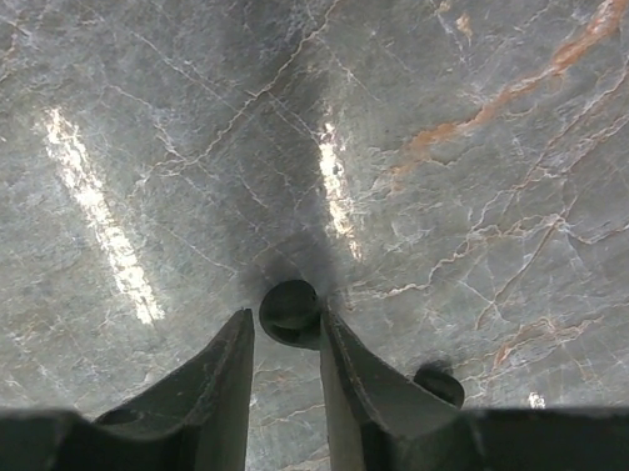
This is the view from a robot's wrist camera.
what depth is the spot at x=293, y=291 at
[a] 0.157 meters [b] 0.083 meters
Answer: a
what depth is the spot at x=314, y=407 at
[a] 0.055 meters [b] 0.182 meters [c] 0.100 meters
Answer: b
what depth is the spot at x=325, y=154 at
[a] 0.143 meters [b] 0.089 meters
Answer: a
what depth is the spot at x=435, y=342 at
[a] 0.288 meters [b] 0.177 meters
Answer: b
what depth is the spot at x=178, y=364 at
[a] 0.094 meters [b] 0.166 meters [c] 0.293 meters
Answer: b
